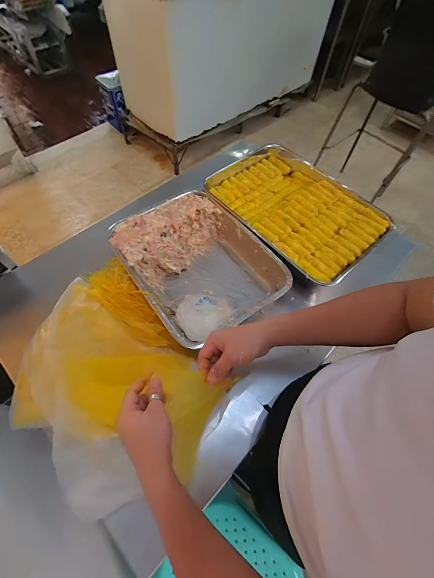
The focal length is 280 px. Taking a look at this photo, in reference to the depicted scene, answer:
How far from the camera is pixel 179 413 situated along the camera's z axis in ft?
1.430

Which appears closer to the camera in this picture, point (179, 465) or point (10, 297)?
point (179, 465)

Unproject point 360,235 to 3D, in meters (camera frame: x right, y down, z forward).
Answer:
(0.381, -0.142, 0.729)

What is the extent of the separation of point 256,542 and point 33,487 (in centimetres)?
52.6

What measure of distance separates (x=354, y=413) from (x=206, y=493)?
331 millimetres

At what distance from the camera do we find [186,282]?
72.6 cm

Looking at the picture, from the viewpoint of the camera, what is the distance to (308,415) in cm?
36.0

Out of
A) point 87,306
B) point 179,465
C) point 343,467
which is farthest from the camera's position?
point 87,306

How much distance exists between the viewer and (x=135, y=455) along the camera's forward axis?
1.234 ft

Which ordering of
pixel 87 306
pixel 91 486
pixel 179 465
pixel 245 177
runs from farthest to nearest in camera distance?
pixel 245 177 > pixel 87 306 > pixel 91 486 > pixel 179 465

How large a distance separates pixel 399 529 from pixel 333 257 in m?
0.570

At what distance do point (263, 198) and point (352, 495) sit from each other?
736 mm

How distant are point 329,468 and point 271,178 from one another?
0.802m

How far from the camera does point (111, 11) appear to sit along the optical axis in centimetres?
185.6

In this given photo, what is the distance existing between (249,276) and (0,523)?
703 millimetres

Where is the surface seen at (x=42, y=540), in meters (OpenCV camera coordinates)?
(-0.336, 0.483, 0.529)

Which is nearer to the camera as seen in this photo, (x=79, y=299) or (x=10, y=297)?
(x=79, y=299)

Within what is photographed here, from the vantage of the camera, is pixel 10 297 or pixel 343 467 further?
pixel 10 297

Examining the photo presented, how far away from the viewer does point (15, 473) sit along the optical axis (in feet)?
1.920

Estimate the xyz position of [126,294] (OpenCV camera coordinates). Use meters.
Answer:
(-0.213, 0.012, 0.646)

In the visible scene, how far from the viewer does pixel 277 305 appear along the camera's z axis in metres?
0.703

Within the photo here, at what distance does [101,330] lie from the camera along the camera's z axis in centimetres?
60.3

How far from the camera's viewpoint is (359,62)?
157.4 centimetres
